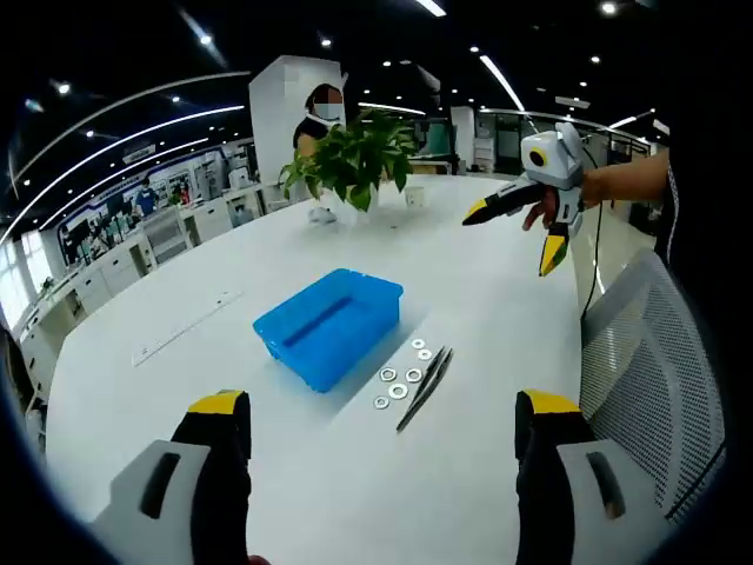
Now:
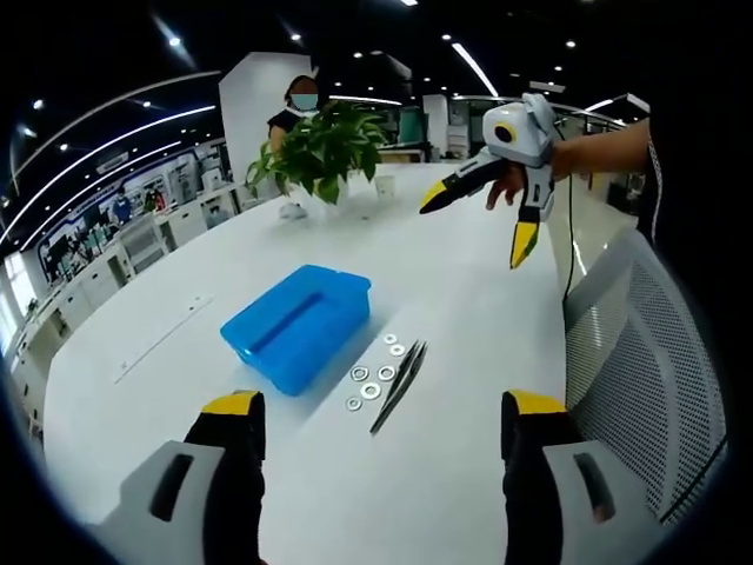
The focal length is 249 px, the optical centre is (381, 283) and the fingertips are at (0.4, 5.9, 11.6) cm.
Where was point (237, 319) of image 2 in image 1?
[269, 315]
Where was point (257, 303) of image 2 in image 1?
[290, 301]
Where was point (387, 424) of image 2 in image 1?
[412, 423]
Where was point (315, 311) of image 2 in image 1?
[347, 312]
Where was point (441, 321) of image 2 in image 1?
[466, 329]
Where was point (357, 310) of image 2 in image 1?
[387, 314]
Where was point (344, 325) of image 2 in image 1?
[374, 328]
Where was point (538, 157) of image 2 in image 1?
[567, 179]
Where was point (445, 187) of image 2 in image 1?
[486, 204]
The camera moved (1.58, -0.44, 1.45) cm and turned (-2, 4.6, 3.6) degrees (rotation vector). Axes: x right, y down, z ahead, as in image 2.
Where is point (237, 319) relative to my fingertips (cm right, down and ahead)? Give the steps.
Same point in image 1: (269, 315)
Lens distortion: too large to triangulate
Estimated depth ≈ 26.9 cm
Right of the camera ≈ -17.9 cm
Down from the camera ≈ 4.5 cm
From the fingertips = (right, down, depth) - fingertips = (-17.9, 4.5, 26.9) - (0.4, 5.9, 11.6) = (-18.3, -1.4, 15.3) cm
If I closed now, would that point be between the fingertips? no
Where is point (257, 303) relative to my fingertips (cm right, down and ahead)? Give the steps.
Same point in image 1: (290, 301)
Lens distortion: too large to triangulate
Estimated depth ≈ 29.3 cm
Right of the camera ≈ -16.1 cm
Down from the camera ≈ 2.6 cm
From the fingertips = (right, down, depth) - fingertips = (-16.1, 2.6, 29.3) - (0.4, 5.9, 11.6) = (-16.5, -3.3, 17.7) cm
If I closed now, would that point be between the fingertips? no
